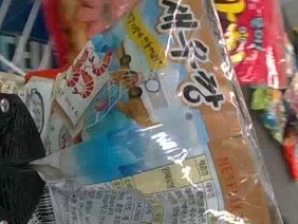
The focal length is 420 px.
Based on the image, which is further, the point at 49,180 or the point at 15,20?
the point at 15,20

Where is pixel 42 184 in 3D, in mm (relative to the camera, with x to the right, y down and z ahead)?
(-37, 26, 147)

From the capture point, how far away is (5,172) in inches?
5.29

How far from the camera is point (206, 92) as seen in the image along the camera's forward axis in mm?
136

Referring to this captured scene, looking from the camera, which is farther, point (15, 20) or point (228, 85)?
point (15, 20)

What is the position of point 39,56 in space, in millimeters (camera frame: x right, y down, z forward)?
(-103, -52, 416)

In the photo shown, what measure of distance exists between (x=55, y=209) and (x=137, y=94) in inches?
2.02

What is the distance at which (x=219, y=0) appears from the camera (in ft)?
1.23

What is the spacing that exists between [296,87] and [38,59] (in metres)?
1.08

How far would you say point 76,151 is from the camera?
139 mm

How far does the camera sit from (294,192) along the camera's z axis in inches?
56.82

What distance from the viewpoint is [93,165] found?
0.14 meters

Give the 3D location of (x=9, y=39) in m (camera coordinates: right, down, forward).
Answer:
(-0.132, -0.068, 0.421)

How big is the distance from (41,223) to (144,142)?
0.167ft

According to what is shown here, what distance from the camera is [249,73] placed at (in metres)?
0.40

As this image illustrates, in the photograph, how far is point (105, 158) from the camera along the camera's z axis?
0.14 metres

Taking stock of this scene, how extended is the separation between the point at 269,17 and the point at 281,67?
0.05 metres

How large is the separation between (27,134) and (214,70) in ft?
0.22

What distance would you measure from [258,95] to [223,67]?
1.10 meters

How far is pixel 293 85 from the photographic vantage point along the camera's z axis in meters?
1.32
